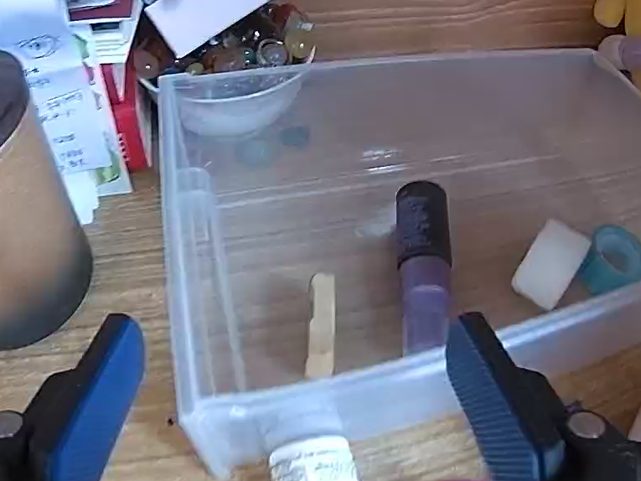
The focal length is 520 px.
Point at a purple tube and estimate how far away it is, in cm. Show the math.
Pixel: (420, 204)
Opposite edges: (398, 269), (451, 265)
Size in the image = sqrt((451 - 398)^2 + (269 - 265)^2) = 53 px
True size: about 2.4 cm
Distance from the camera = focal length * true size / size in the image = 520 * 2.4 / 53 = 23.5 cm
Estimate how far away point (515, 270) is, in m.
0.248
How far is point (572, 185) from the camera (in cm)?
29.3
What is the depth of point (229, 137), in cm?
27.9
